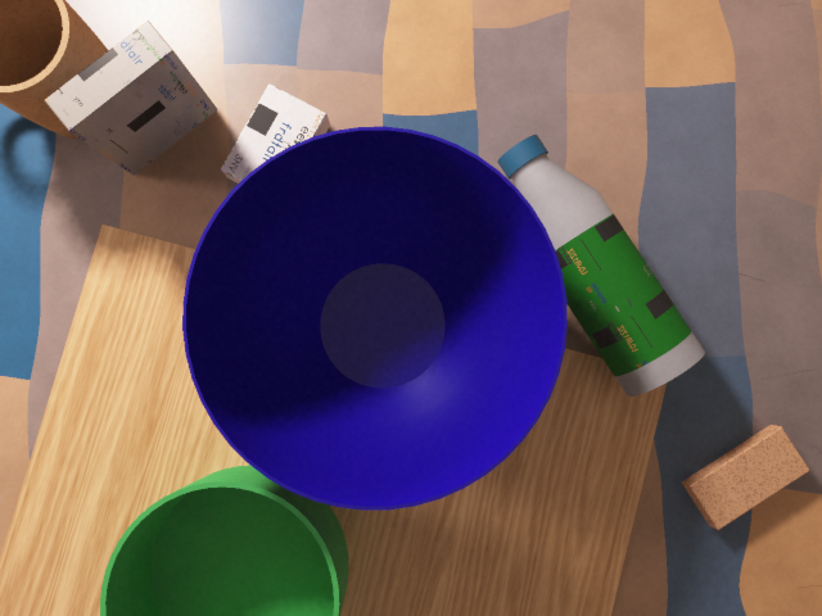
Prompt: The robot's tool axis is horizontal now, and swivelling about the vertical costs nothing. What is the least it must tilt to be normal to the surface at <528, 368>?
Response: 20 deg

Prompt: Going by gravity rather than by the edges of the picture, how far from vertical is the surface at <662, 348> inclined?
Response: 88 deg

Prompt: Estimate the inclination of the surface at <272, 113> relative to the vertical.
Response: 90 deg

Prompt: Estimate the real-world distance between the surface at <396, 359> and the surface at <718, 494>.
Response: 222 mm

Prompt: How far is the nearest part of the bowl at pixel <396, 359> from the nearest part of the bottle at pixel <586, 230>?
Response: 23 mm

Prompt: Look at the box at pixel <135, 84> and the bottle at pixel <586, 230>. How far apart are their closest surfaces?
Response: 192 mm

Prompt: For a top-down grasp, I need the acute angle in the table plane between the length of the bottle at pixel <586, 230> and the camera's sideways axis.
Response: 58 deg

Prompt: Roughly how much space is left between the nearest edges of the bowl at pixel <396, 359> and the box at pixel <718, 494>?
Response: 136 mm

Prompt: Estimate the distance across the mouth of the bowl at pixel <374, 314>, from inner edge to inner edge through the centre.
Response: 195 mm

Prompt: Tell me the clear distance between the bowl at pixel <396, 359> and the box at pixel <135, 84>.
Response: 87 mm

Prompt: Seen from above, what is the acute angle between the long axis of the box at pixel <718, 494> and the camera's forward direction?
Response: 58 deg

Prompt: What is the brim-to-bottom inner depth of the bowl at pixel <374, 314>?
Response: 104 mm

